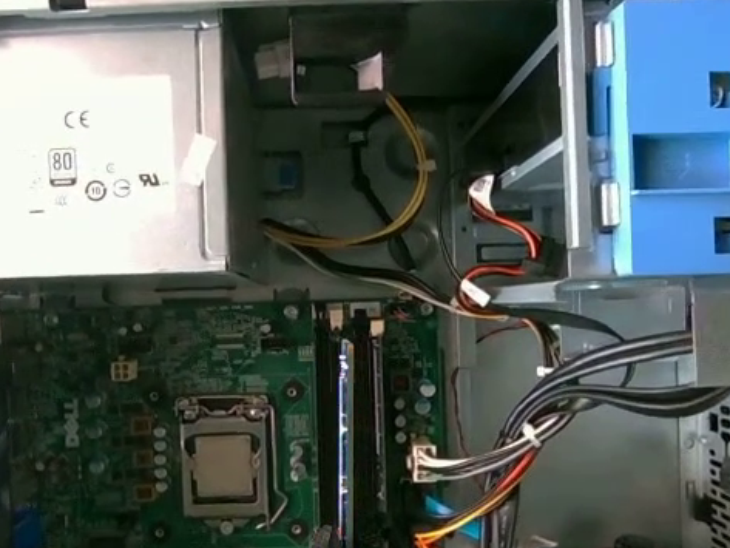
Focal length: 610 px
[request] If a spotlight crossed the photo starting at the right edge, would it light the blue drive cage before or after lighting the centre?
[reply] before
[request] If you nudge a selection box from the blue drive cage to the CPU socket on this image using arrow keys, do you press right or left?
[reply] left
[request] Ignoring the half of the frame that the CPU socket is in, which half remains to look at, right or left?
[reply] right
